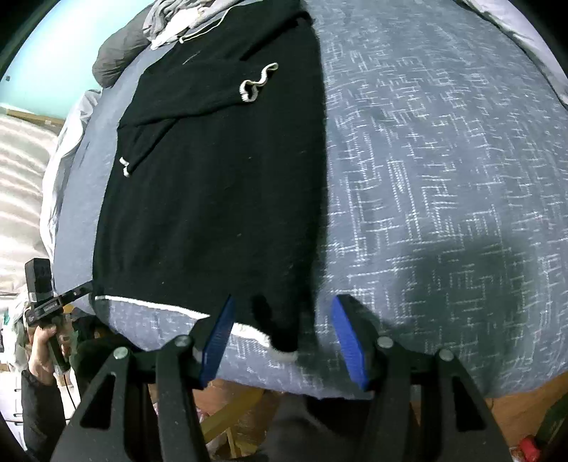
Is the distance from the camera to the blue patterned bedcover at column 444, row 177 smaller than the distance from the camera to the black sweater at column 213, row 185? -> Yes
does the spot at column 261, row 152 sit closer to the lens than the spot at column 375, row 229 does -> No
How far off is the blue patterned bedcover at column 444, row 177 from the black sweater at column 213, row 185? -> 183 mm
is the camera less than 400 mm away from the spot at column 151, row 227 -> Yes
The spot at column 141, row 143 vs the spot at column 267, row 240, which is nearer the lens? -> The spot at column 267, row 240
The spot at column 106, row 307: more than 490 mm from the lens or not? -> No
